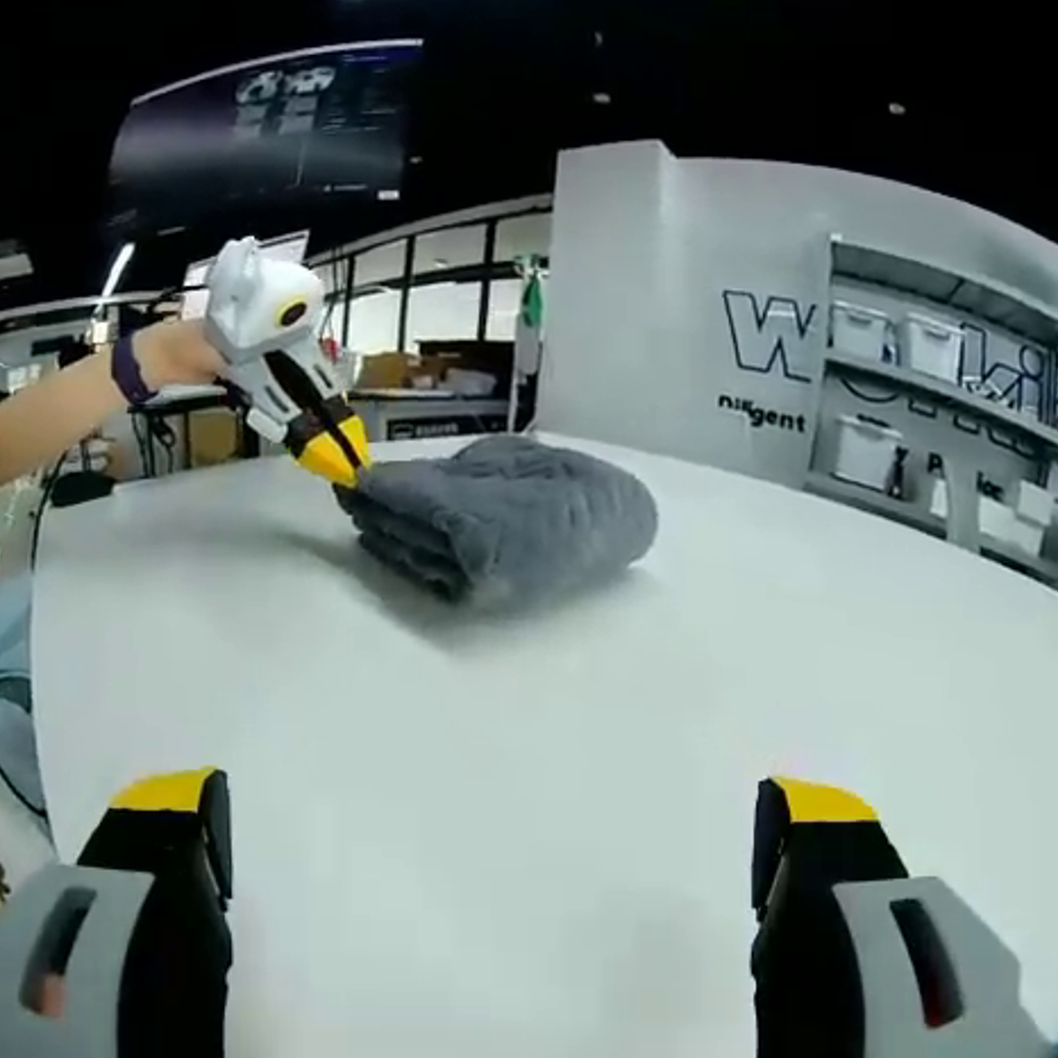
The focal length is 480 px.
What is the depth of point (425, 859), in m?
0.132
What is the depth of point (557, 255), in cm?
251.9
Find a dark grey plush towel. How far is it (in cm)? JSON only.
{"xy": [507, 521], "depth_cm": 28.5}
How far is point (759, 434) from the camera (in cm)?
214.7
